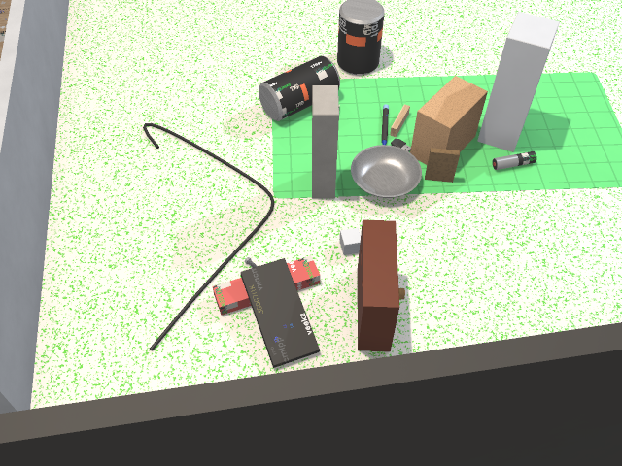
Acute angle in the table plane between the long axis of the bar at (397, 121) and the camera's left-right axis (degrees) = 65
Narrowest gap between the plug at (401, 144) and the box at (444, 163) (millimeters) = 50
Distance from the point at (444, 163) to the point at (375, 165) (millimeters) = 107
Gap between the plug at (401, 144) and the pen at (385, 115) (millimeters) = 6
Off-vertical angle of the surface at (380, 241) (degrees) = 90
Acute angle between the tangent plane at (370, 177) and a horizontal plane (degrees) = 2
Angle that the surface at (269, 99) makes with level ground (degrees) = 88
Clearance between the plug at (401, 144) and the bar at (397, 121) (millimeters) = 8
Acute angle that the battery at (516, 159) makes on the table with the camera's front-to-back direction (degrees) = 76
